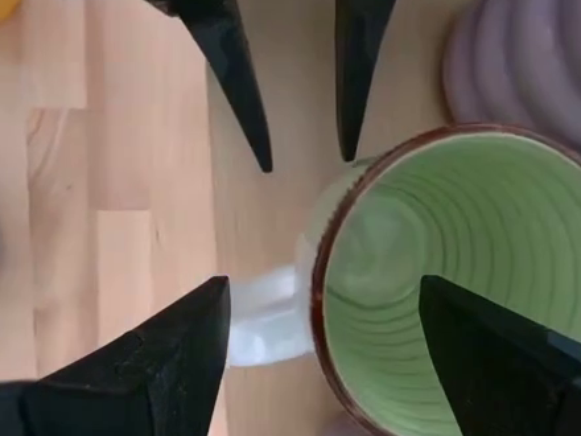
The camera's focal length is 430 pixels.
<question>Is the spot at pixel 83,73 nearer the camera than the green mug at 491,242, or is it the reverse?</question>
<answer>the green mug at 491,242</answer>
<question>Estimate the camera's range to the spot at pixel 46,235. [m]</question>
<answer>~0.336 metres</answer>
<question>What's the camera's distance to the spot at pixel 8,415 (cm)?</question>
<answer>~3.6 centimetres</answer>
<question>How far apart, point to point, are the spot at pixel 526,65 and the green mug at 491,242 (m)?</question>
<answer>~0.062 metres</answer>
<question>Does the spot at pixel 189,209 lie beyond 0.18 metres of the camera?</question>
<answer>yep</answer>
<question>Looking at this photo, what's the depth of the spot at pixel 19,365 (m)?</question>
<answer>~0.341 metres</answer>
